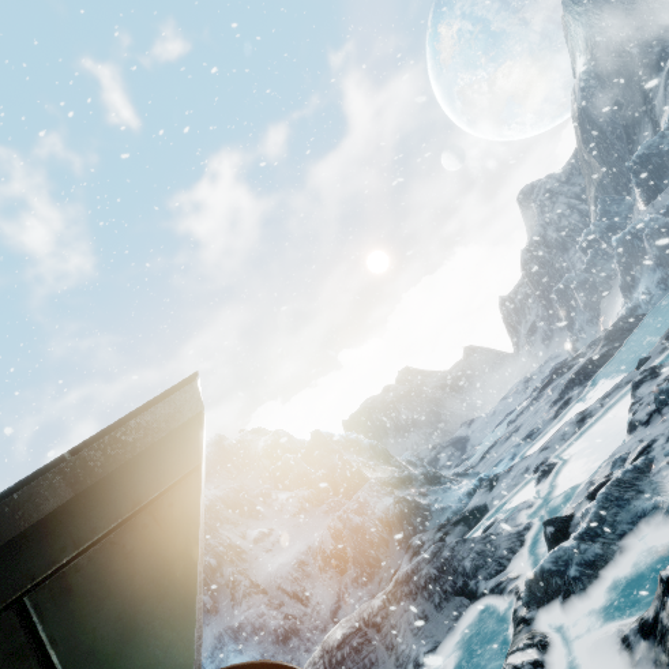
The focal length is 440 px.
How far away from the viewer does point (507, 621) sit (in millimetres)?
9014

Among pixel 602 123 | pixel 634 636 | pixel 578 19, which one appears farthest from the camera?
pixel 578 19

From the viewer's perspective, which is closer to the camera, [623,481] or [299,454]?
[623,481]

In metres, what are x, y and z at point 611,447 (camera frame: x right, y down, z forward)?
(9.07, 3.75, 13.89)

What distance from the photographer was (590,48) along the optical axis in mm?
58572

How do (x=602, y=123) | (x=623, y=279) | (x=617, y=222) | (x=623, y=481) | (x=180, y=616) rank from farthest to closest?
(x=602, y=123) > (x=617, y=222) > (x=623, y=279) > (x=623, y=481) > (x=180, y=616)

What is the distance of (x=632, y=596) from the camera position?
21.5 ft

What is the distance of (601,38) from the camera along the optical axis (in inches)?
2227

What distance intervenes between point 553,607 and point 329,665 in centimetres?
915

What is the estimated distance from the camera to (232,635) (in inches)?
908

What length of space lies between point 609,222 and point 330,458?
1694 inches

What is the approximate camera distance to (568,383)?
29760 mm

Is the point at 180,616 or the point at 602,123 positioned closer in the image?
the point at 180,616

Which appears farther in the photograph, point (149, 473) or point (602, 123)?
point (602, 123)

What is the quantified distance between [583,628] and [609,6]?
7511 centimetres

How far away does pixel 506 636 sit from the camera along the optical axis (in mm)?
8400

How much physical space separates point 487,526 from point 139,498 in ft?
59.5

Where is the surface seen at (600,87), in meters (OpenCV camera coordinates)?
(33.61, -30.85, 56.97)

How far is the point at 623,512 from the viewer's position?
8082mm

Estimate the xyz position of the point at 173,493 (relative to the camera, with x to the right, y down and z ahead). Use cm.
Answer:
(-38, 38, 102)

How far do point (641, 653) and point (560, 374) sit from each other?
39370 millimetres

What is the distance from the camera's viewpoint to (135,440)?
3.32 ft

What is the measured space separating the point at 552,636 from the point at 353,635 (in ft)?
28.2
